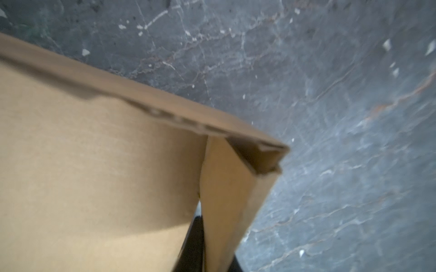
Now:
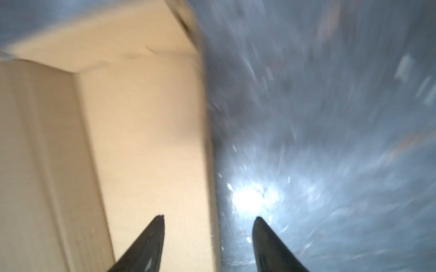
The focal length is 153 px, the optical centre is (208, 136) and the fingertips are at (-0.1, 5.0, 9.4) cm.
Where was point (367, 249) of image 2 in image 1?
[338, 205]
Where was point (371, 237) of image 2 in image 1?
[342, 193]
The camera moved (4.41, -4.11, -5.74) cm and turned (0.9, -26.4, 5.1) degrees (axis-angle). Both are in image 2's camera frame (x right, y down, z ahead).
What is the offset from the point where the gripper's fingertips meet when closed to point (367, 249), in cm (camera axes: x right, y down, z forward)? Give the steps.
In image 1: (338, 205)
Lens distortion: small
Corrected for the turn = (338, 205) rotated by (-0.9, 26.4, -5.1) degrees = (585, 248)
Disparity in x = 585 - 367 = 218 px
Pixels from centre = 585 - 208 = 377 px
Depth = (focal length × move right - pixels from centre × move ahead) / disparity = (153 × 4.41 - 377 × (-5.74)) / 218 = (674.73 - (-2163.98)) / 218 = 2838.71 / 218 = 13.0 cm
Right of the camera ≈ 13.6 cm
Down from the camera ≈ 9.0 cm
From the fingertips = (right, down, depth) - fingertips = (13.6, 9.0, 13.0) - (-0.1, 5.0, 9.4) = (13.7, 4.0, 3.6) cm
Between the fingers? no
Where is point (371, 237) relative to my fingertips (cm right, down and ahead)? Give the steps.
In image 1: (342, 193)
Lens distortion: small
Corrected for the turn = (342, 193) rotated by (-0.9, 26.4, -5.1) degrees = (597, 225)
Disparity in x = 597 - 371 = 226 px
Pixels from centre = 597 - 208 = 389 px
Depth = (focal length × move right - pixels from centre × move ahead) / disparity = (153 × 4.41 - 389 × (-5.74)) / 226 = (674.73 - (-2232.86)) / 226 = 2907.59 / 226 = 12.9 cm
Right of the camera ≈ 13.8 cm
Down from the camera ≈ 8.0 cm
From the fingertips = (right, down, depth) - fingertips = (13.8, 8.0, 12.9) - (-0.1, 5.0, 9.4) = (13.9, 3.0, 3.5) cm
Between the fingers? no
